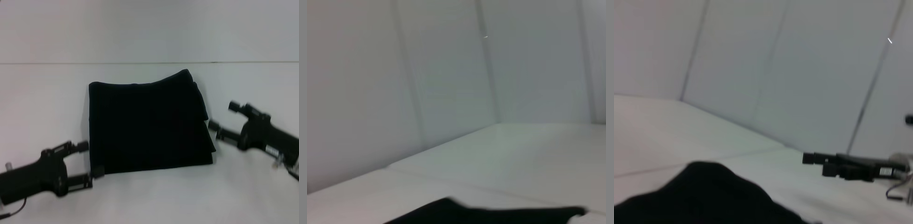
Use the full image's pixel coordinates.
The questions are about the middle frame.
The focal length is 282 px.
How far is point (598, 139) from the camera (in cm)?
79.3
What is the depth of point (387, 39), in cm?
89.4
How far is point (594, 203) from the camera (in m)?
0.446
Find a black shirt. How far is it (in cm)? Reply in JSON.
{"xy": [485, 215], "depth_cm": 44.9}
